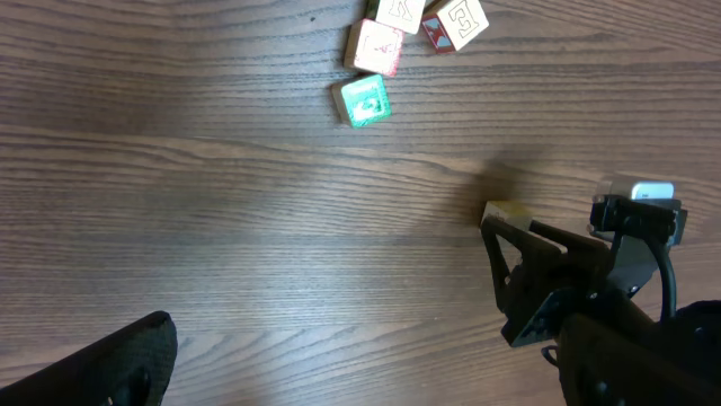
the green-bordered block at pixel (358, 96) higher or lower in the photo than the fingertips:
higher
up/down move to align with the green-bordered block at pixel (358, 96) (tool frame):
up by 0.029 m
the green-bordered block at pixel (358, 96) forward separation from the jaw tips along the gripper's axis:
0.180 m
